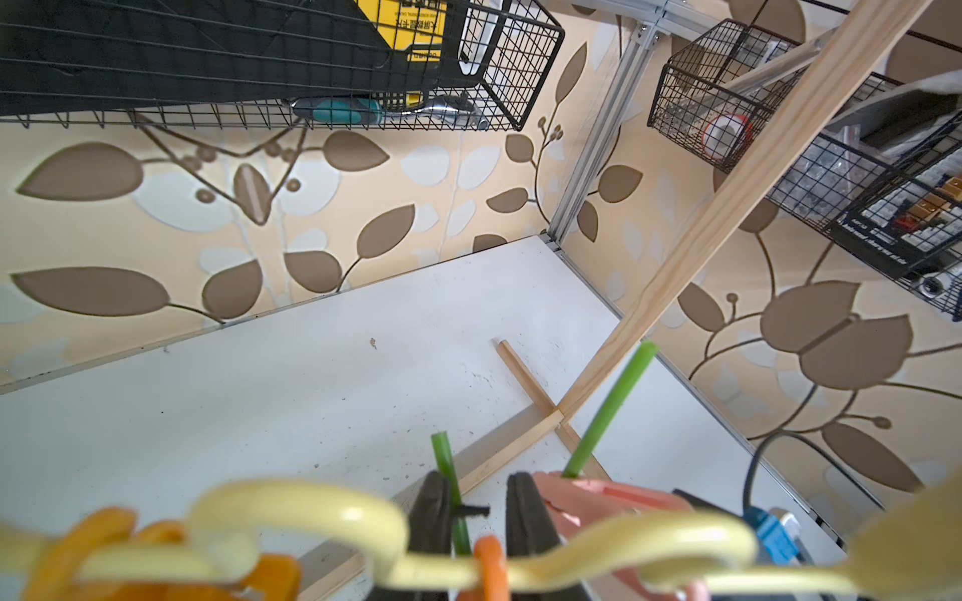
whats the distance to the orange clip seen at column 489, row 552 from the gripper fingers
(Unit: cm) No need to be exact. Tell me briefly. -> That's about 3 centimetres.
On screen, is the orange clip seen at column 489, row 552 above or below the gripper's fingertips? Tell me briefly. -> In the camera image, the orange clip seen at column 489, row 552 is below the gripper's fingertips.
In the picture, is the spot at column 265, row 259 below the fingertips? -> No.
